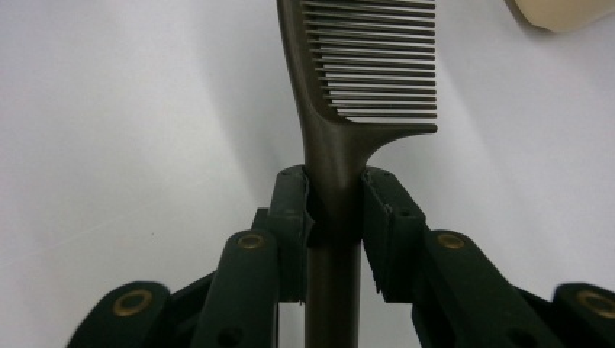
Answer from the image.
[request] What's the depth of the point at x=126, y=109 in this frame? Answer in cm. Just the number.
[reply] 15.3
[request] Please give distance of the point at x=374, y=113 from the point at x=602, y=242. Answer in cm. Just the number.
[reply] 15.6
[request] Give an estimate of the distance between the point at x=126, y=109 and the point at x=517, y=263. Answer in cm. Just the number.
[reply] 20.7
